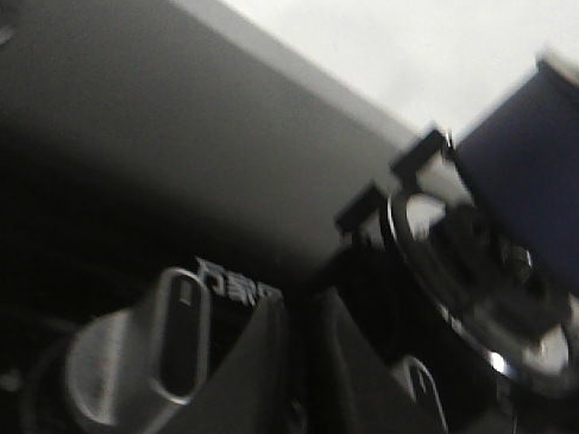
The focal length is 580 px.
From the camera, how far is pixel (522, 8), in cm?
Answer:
57.6 centimetres.
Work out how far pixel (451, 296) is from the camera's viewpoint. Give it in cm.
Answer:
38.0 centimetres.
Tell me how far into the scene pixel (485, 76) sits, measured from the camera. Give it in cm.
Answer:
62.8 centimetres.
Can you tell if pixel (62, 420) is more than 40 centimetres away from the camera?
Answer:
No.
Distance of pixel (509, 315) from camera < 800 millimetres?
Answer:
Yes.
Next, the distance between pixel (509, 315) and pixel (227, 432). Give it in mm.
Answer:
356 millimetres.
